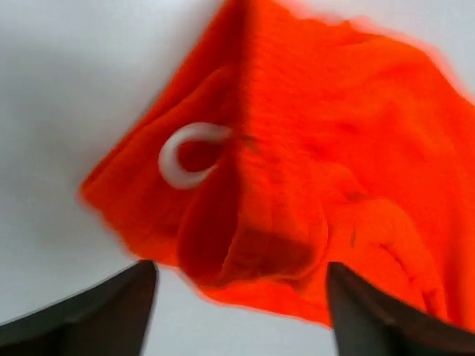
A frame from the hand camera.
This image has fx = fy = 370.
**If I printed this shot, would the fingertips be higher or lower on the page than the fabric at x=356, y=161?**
Lower

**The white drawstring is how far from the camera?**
Around 22.0 centimetres

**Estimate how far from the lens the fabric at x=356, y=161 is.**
Around 27.5 centimetres

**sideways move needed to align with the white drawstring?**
Left: 3.8 centimetres

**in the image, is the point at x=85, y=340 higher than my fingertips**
No

